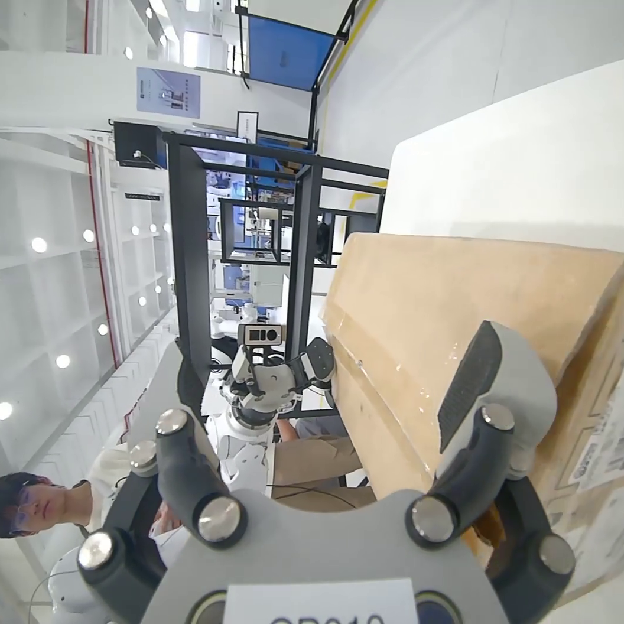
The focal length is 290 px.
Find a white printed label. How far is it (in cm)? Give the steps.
Location: (367, 601)
Edges: (227, 601), (415, 601)
Apparent size = 415 - 227 = 188 px
Real size ~ 3.0 cm
Depth = focal length * real size / apparent size = 290 * 3.0 / 188 = 4.6 cm
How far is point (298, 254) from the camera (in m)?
0.99
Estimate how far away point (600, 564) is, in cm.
17.7
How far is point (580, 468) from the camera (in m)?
0.12
